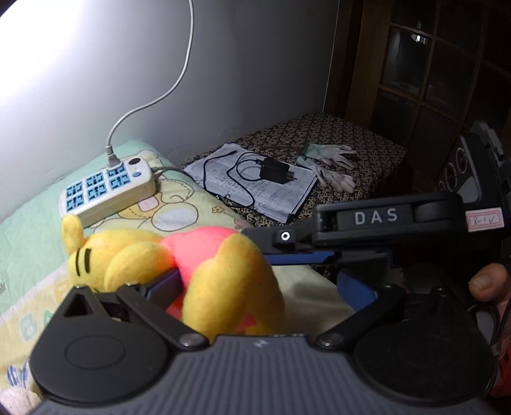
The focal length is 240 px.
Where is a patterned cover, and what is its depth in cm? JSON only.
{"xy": [367, 149], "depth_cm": 77.2}
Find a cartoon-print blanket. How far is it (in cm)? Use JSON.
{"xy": [198, 204], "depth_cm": 32.8}
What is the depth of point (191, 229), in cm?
29.4
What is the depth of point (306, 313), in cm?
22.2
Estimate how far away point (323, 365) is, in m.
0.049
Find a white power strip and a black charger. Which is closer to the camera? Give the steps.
White power strip: pixel (108, 188), depth ≈ 29.7 cm
Black charger: pixel (274, 170), depth ≈ 55.5 cm
Depths: 29.7 < 55.5
Closer to the camera: white power strip
